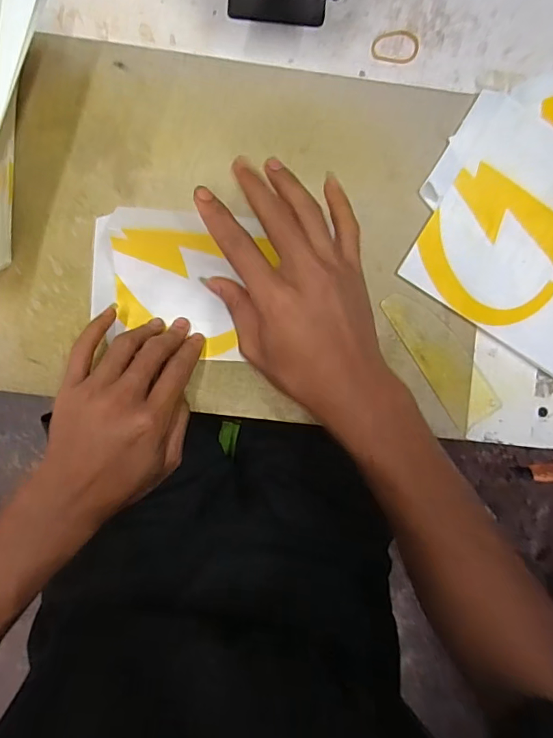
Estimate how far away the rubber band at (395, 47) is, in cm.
37.3
